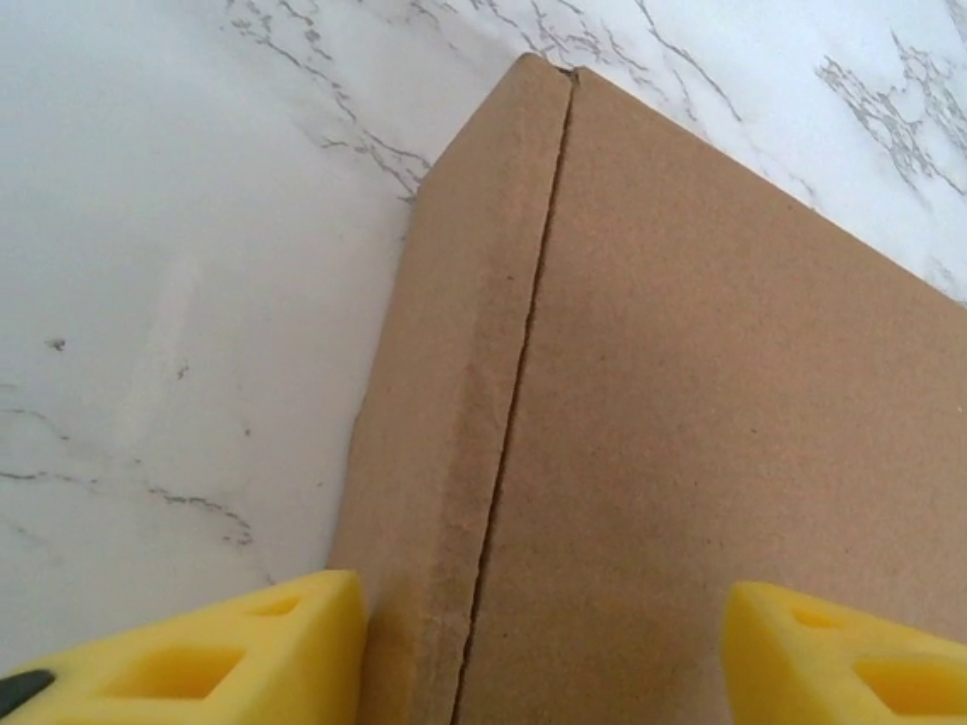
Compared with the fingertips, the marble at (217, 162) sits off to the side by 62 millimeters to the left.
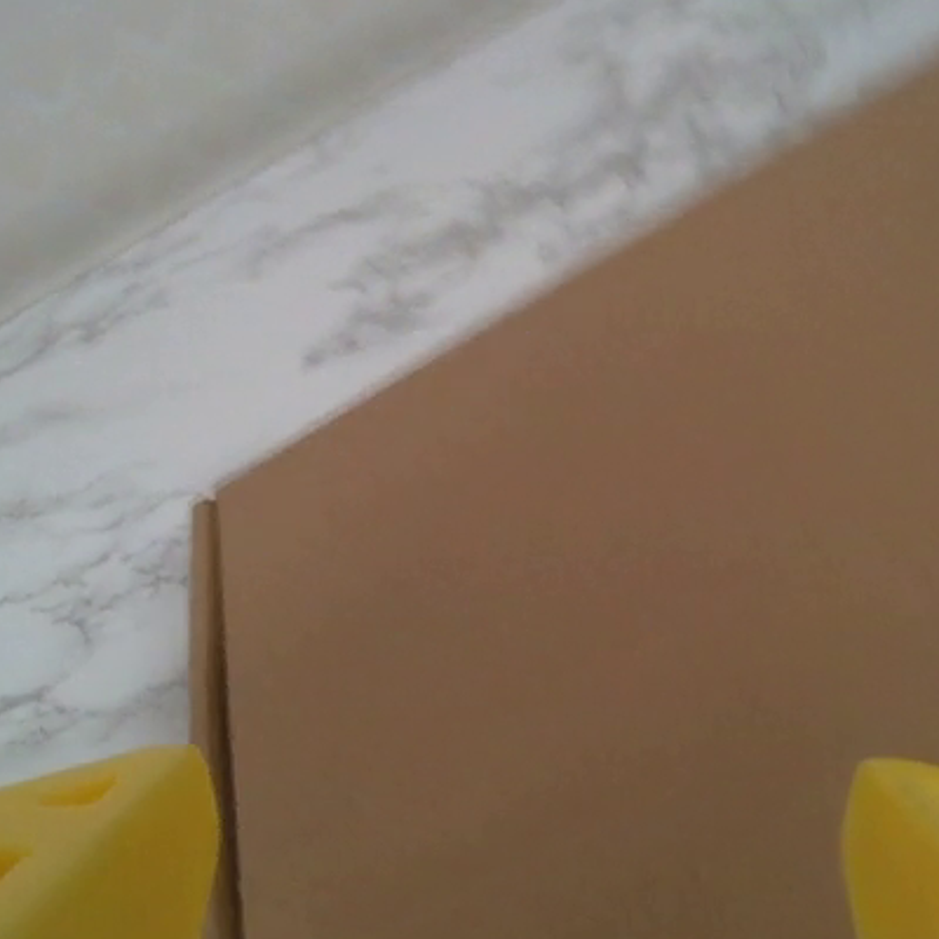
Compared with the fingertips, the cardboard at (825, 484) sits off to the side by 65 millimeters to the right.
